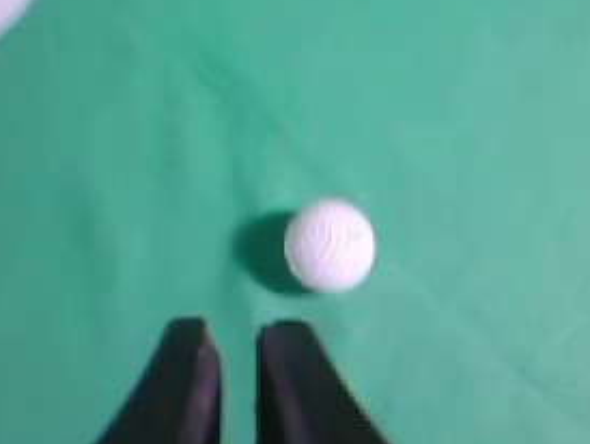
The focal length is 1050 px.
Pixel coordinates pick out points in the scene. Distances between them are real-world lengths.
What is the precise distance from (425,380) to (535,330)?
0.176 ft

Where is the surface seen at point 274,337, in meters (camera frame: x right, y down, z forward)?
(-0.002, 0.012, 0.111)

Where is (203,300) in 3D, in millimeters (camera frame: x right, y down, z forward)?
(-43, 36, 497)

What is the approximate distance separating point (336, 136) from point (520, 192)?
8.9 cm

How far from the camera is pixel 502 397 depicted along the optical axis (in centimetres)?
48.0

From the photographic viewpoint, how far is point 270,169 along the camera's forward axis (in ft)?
1.680

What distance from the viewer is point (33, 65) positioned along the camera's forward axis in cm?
53.3

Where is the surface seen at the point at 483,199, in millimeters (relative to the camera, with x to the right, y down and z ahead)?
(88, -11, 503)

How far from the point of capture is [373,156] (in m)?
0.511

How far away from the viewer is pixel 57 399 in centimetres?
48.8

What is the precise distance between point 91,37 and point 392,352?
0.715 ft

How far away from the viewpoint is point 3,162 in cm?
51.9

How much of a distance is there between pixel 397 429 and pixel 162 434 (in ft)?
1.304

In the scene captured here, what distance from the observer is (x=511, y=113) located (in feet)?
1.681

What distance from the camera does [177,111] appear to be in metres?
0.522

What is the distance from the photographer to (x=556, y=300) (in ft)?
1.605

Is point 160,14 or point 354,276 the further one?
point 160,14

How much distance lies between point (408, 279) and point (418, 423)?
6.3 centimetres

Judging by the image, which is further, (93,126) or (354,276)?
(93,126)

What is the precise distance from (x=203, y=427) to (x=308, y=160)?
421 mm

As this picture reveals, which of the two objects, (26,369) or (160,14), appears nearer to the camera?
(26,369)
